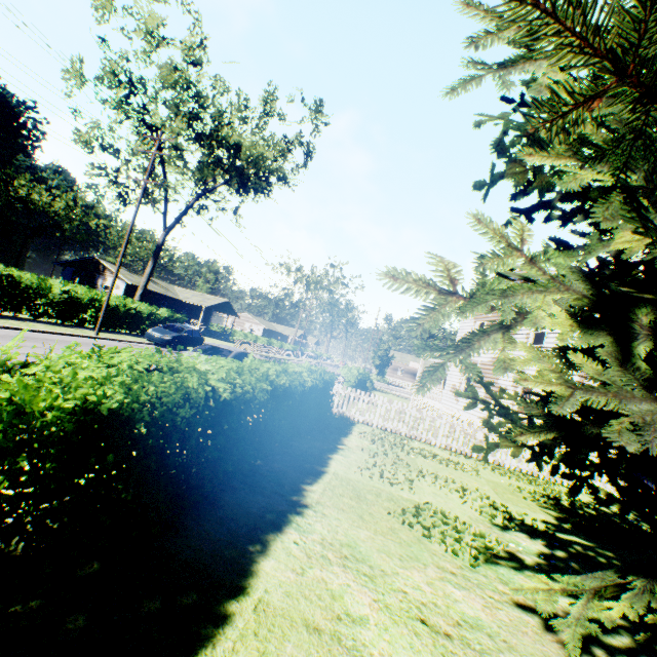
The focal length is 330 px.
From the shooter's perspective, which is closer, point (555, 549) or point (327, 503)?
point (327, 503)

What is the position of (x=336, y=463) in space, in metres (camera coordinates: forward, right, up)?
(7.59, 0.18, -3.12)

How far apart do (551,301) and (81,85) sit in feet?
94.8

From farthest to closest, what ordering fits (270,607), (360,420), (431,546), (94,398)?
(360,420), (431,546), (270,607), (94,398)

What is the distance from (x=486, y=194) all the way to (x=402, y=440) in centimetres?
911

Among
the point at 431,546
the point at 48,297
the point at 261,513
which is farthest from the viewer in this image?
the point at 48,297

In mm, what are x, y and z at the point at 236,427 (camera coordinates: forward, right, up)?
(4730, -1323, -1427)

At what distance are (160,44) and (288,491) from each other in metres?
24.2

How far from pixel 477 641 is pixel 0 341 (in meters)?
14.5

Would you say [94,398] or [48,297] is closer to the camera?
[94,398]

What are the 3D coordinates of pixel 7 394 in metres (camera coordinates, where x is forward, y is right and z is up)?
(1.94, -1.89, -0.39)

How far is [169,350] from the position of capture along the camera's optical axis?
4.17 meters

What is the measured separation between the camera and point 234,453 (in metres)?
4.59

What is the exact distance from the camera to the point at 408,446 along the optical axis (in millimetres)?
11445

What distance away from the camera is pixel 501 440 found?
5625mm

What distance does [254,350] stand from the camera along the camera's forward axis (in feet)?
148

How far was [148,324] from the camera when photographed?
88.4ft

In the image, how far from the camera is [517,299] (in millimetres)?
3283

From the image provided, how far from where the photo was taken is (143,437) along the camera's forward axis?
2883 mm

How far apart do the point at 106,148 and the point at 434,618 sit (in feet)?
99.1

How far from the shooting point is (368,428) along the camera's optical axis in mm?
12750

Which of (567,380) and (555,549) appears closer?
(567,380)

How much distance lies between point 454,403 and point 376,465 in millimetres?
15515
